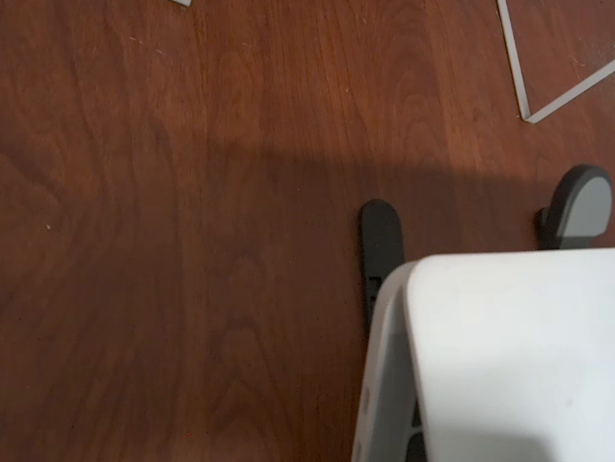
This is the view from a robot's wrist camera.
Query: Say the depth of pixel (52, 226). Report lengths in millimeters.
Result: Pixel (52, 226) sits about 190 millimeters away.
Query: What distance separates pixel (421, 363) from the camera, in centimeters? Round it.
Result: Roughly 8 centimeters from the viewpoint.
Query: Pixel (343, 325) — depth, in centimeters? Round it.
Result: Pixel (343, 325) sits about 22 centimeters away.
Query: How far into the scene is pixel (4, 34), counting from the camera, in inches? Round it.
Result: Pixel (4, 34) sits about 8 inches away.
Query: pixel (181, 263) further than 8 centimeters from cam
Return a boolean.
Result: True
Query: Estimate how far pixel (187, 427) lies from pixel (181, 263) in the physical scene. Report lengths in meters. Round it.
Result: About 0.07 meters, straight-line.
